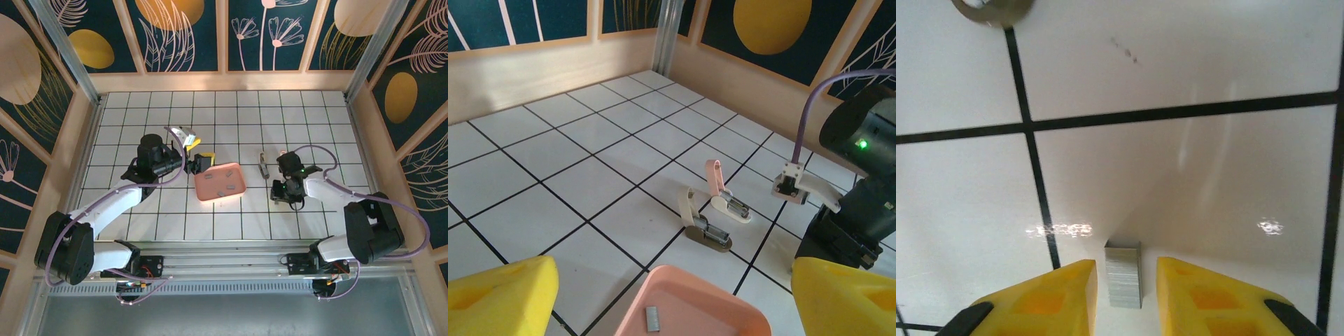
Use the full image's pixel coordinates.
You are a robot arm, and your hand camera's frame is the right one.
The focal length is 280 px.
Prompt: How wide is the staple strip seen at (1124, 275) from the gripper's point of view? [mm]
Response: 15 millimeters

